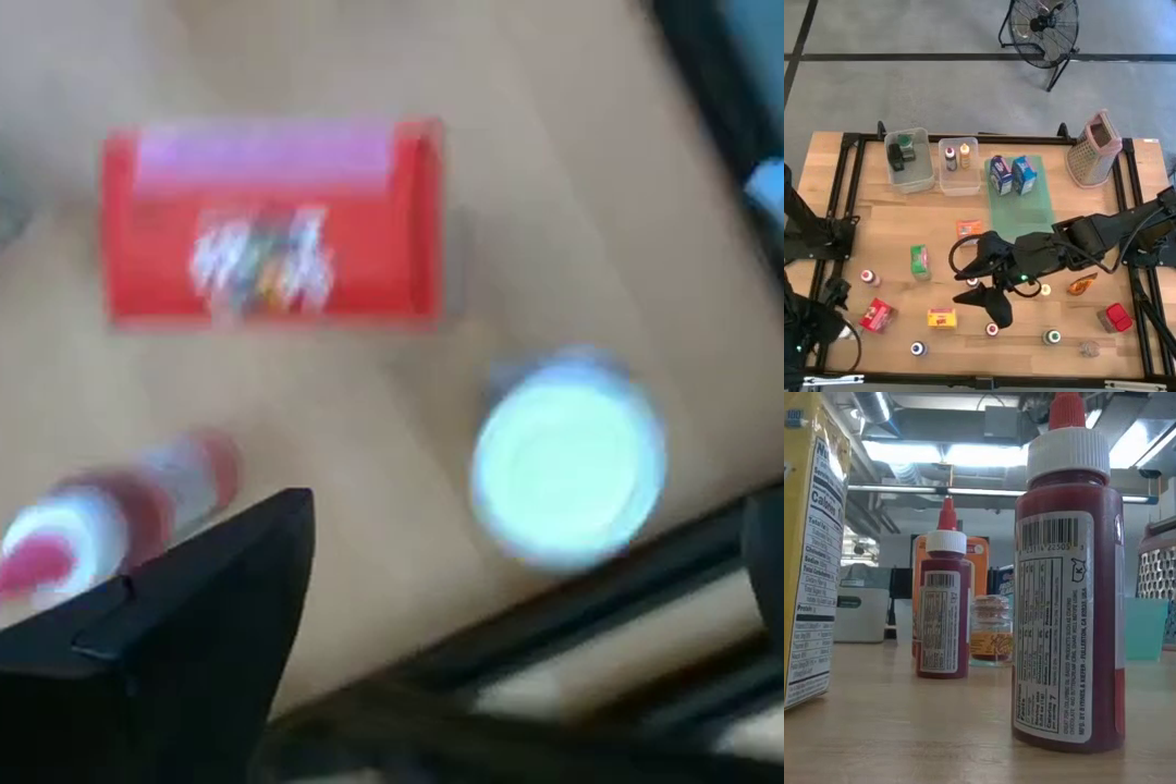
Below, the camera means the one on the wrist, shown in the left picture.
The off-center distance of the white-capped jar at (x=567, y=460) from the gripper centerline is 14mm right.
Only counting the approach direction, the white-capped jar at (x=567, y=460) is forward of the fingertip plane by 52mm.
